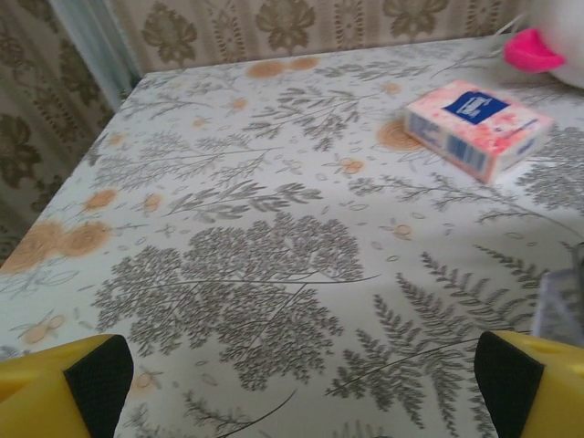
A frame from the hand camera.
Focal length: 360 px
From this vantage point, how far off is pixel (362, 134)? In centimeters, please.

It's 27.4 centimeters away.

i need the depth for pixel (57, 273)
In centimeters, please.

It's roughly 22.6 centimeters from the lens.

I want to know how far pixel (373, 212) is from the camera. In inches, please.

It's roughly 8.7 inches from the lens.

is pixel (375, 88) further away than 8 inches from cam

yes

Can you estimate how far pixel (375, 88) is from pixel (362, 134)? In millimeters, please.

I get 70 millimeters.

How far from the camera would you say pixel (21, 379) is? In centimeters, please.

The depth is 7.0 centimeters.

